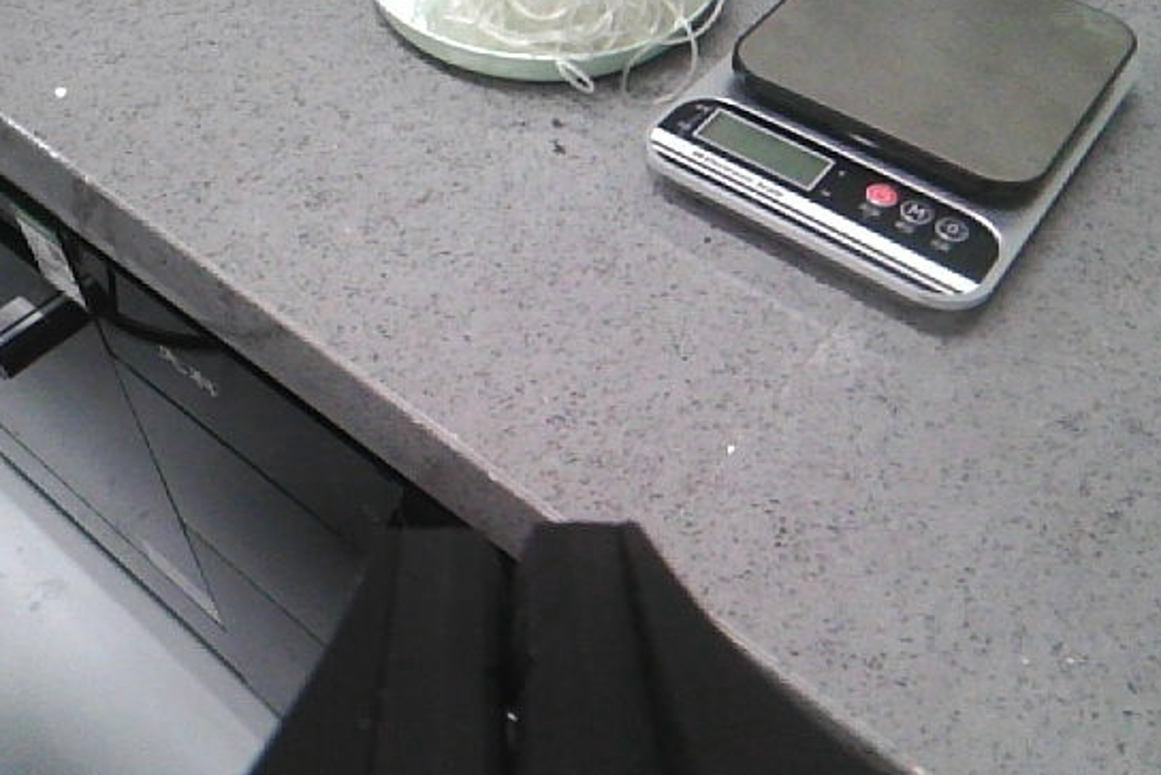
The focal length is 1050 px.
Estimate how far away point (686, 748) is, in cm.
7.4
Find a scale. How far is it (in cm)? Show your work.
Pixel: (910, 109)
Endpoints: (750, 28), (1063, 184)
Size in pixels = √((1063 − 750)² + (184 − 28)²) = 350 px
Actual size ≈ 14.2 cm
Depth = focal length × actual size / size in pixels = 1050 × 14.2 / 350 = 42.6 cm
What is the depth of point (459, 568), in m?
0.101
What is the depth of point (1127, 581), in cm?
33.4
